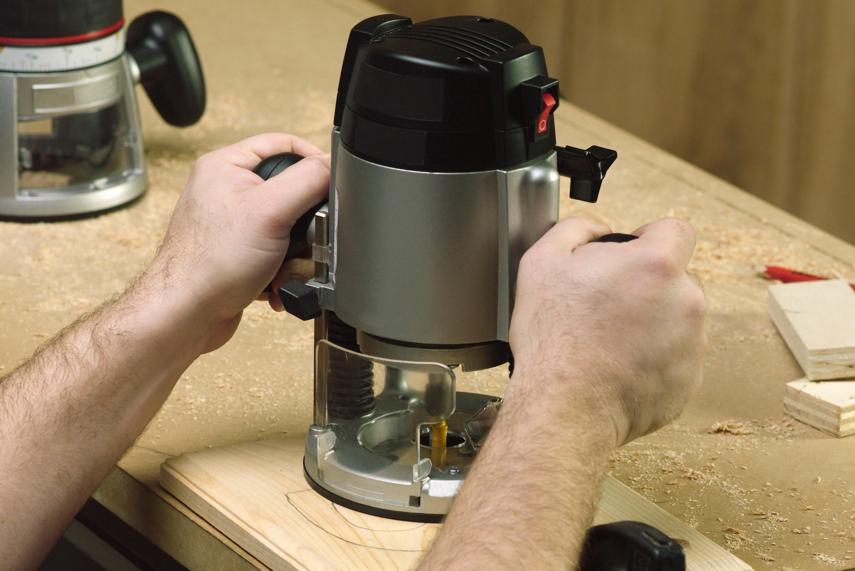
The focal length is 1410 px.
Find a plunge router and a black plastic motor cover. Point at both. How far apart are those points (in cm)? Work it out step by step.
Plunge router: pixel (423, 250), depth ~ 77.9 cm
Black plastic motor cover: pixel (444, 95), depth ~ 76.0 cm
Difference across the image ~ 8.4 cm
Depth difference = 77.9 - 76.0 = 1.9 cm
Total distance = sqrt(difference across the image**2 + depth difference**2) = sqrt(8.4**2 + 1.9**2) = 8.6 cm
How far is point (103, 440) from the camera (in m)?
0.894
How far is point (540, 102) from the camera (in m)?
0.762
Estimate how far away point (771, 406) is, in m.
1.040
